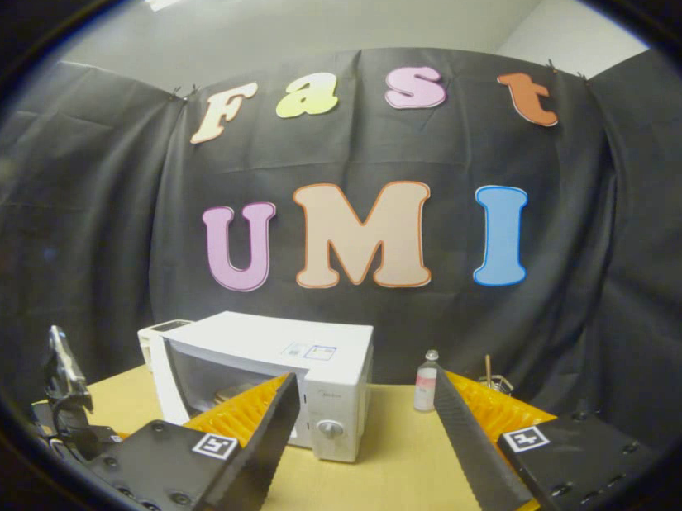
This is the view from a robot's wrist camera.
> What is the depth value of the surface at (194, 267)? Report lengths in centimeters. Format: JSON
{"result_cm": 84.7}
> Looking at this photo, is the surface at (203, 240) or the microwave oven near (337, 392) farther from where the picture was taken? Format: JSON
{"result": "surface at (203, 240)"}
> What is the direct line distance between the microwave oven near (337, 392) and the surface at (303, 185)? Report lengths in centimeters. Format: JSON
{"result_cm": 61.8}
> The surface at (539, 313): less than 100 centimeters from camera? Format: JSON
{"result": true}
